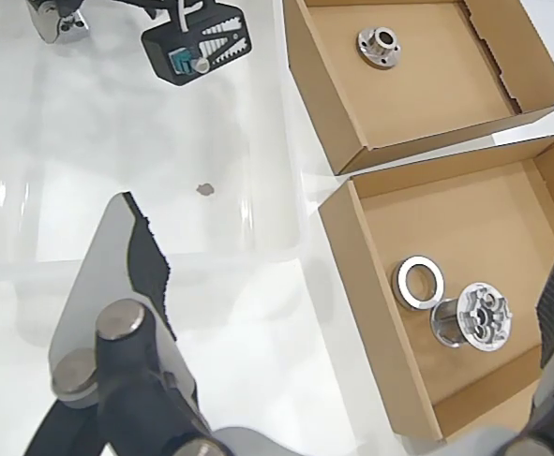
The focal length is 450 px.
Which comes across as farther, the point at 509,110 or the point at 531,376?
the point at 509,110

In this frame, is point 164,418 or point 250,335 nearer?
point 164,418

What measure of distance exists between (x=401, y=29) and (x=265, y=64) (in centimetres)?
22.2

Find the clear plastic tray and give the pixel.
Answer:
(247, 232)

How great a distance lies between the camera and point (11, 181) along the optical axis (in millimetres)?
364

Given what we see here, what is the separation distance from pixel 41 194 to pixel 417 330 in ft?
1.04

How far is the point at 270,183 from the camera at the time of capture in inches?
15.89

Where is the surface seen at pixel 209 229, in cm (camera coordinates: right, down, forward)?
(-5.3, 0.2, 39.2)

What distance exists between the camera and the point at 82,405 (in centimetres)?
9.1

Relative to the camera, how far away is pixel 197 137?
405 millimetres

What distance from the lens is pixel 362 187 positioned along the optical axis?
0.42 metres

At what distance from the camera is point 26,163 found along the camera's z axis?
368 millimetres

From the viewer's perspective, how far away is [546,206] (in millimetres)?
498

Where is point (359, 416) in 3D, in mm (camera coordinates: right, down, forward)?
(65, 149, 385)

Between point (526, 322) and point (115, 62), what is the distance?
0.45 m

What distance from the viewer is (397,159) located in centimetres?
47.3

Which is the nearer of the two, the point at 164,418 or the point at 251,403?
the point at 164,418

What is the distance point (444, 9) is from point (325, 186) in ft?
1.12
